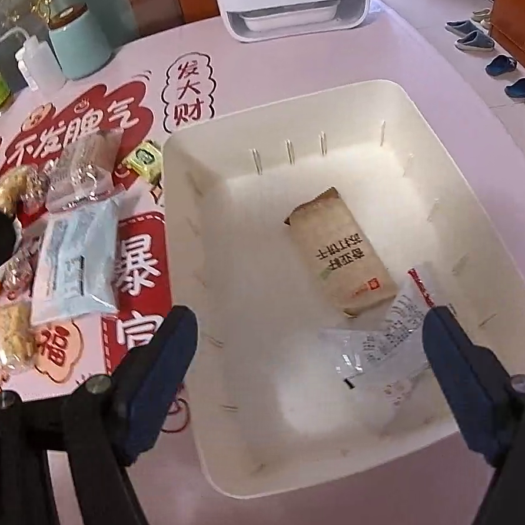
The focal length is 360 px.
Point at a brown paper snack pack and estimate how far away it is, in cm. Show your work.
Pixel: (341, 251)
Opposite edges: (312, 273), (367, 239)
Apparent span = sqrt((367 - 312)^2 + (273 - 239)^2) = 65 px
Real span ≈ 5.9 cm
Depth = focal length * real span / apparent span = 360 * 5.9 / 65 = 32.7 cm
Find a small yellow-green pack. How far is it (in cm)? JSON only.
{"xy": [147, 160], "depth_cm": 39.7}
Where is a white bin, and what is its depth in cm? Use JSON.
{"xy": [432, 191], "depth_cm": 32.3}
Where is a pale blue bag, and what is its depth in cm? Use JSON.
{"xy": [76, 259], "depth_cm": 30.4}
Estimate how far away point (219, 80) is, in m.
0.499
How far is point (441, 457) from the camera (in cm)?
22.5
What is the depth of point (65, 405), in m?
0.062
